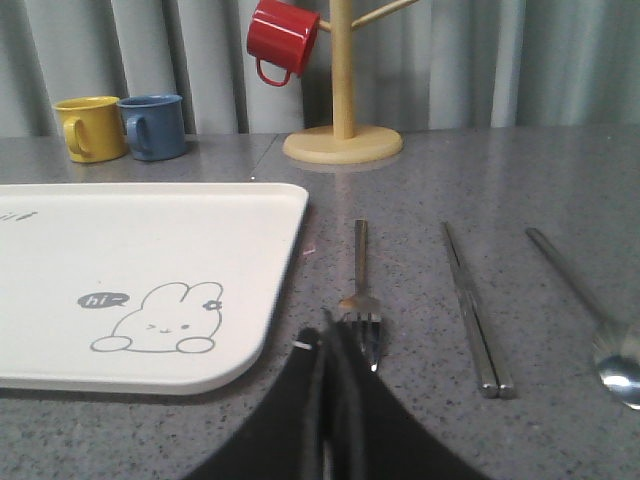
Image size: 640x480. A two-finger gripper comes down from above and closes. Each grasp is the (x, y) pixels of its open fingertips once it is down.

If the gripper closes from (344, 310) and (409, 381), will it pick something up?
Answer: No

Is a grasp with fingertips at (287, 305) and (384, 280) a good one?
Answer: No

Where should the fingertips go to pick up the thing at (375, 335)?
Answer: [[325, 338], [404, 326]]

